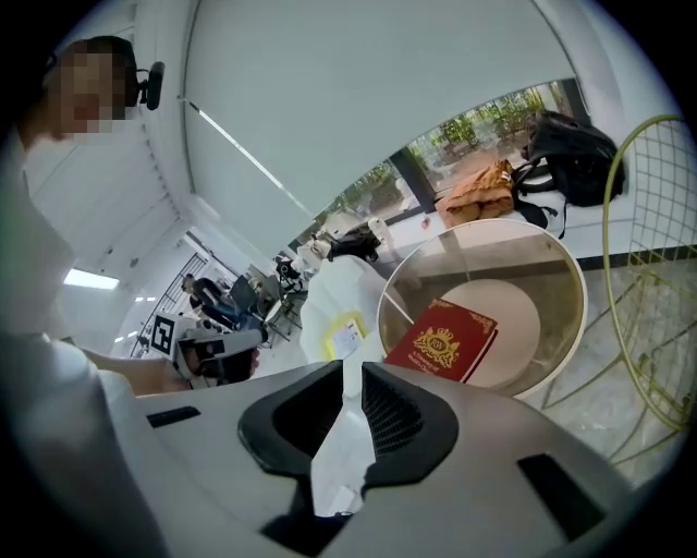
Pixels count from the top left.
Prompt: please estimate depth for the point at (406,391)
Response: The point at (406,391) sits about 7.7 cm away.

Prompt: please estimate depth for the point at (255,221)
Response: The point at (255,221) sits about 182.6 cm away.

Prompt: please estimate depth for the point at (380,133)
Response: The point at (380,133) sits about 60.0 cm away.

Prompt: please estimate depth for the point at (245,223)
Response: The point at (245,223) sits about 200.3 cm away.

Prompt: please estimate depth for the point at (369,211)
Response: The point at (369,211) sits about 149.1 cm away.

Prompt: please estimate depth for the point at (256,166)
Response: The point at (256,166) sits about 107.6 cm away.

